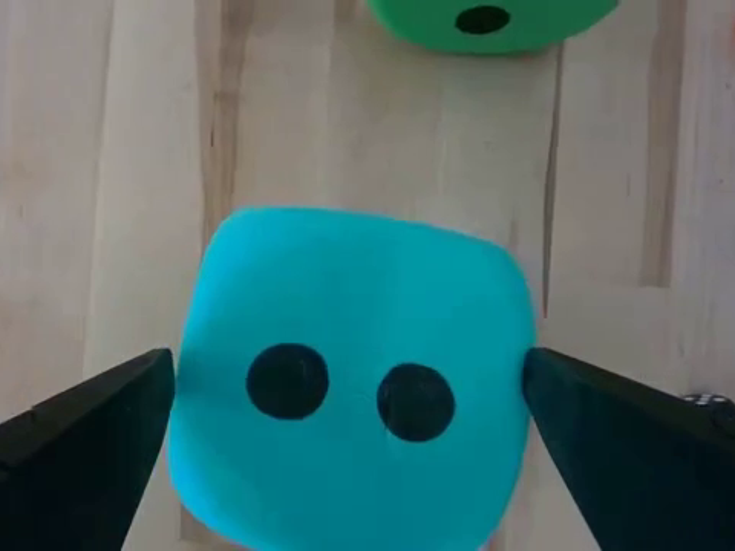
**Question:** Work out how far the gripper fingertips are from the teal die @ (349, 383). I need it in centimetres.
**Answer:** 0.4 cm

